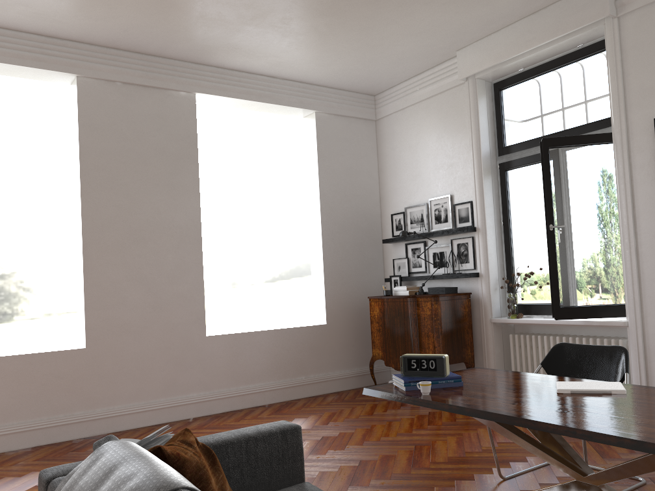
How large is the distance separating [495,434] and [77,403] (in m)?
4.00

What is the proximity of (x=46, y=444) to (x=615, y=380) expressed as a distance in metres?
4.99

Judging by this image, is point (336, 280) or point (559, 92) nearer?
point (559, 92)

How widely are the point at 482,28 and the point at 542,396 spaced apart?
14.7 ft

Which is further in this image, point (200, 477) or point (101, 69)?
point (101, 69)

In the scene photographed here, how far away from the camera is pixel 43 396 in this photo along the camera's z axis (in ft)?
18.1

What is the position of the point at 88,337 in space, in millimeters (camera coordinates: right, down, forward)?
(-2403, 926, 5785)

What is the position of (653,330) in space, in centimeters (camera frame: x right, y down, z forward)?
(284, 74, 499)

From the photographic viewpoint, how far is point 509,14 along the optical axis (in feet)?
19.2

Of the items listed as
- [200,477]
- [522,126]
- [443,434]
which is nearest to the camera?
[200,477]

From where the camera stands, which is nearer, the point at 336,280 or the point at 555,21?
the point at 555,21

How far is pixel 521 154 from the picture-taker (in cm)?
645

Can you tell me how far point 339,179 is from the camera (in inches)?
304

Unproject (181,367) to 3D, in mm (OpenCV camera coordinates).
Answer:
(-1598, 1335, 6285)

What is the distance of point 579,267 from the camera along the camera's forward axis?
547 cm

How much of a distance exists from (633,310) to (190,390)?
4.52 metres

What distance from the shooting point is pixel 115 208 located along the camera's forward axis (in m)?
6.05

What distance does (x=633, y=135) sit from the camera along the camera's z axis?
5.15m

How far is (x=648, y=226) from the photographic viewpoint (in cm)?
504

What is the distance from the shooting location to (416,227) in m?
7.43

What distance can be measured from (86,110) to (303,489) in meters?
4.73

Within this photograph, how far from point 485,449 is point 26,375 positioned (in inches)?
166

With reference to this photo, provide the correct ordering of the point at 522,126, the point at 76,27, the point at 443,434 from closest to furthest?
the point at 443,434 < the point at 76,27 < the point at 522,126
